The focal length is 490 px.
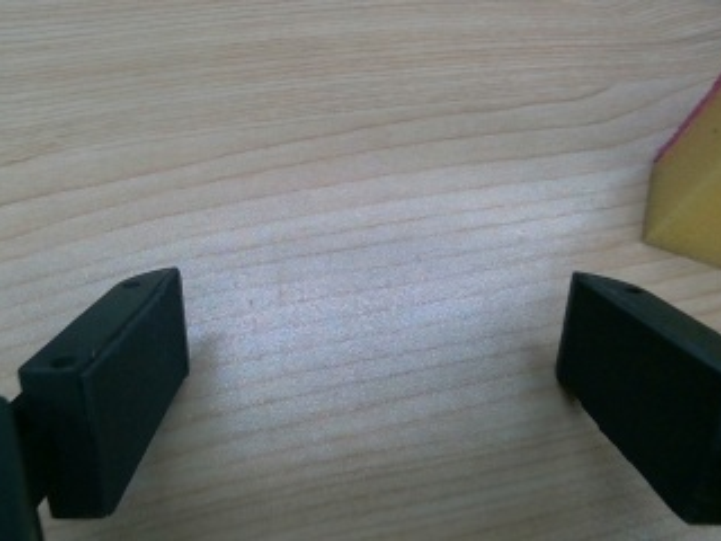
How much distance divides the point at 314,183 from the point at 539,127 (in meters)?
0.07

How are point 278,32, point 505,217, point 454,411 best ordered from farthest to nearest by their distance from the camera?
1. point 278,32
2. point 505,217
3. point 454,411

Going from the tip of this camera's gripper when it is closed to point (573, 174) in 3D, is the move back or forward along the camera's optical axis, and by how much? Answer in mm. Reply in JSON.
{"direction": "forward", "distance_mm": 18}

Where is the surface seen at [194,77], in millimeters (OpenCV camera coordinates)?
(-49, -57, 140)

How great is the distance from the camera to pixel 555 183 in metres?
0.13

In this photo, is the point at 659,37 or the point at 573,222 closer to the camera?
the point at 573,222

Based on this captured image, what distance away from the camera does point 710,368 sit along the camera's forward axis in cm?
6.4

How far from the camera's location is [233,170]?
12.5 cm

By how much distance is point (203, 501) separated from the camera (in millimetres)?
88

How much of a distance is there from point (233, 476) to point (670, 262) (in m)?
0.11

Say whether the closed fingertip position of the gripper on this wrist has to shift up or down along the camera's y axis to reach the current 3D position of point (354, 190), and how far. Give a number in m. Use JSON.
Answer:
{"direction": "up", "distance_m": 0.028}

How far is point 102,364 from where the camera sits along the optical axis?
0.06 metres

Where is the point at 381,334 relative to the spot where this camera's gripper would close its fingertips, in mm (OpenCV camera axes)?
(3, 6, -8)

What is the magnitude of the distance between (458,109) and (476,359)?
7.3 centimetres

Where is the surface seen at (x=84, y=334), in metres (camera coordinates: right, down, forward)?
(-0.038, 0.009, 0.064)

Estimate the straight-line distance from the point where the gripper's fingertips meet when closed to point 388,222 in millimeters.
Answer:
21

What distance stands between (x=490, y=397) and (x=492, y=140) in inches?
2.78

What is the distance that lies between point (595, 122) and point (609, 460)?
0.09 meters

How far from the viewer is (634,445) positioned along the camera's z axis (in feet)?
0.25

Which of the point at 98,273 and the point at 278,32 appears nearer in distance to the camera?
the point at 98,273

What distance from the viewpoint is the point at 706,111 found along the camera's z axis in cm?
11.4

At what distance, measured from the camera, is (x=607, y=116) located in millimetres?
143

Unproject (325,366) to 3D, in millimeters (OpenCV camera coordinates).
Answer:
(-8, 20, 102)

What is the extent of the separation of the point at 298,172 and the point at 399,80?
4.5 cm

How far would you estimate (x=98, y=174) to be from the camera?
12.1 centimetres

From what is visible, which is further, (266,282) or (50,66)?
(50,66)

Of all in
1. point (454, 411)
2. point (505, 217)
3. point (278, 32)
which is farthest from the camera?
point (278, 32)
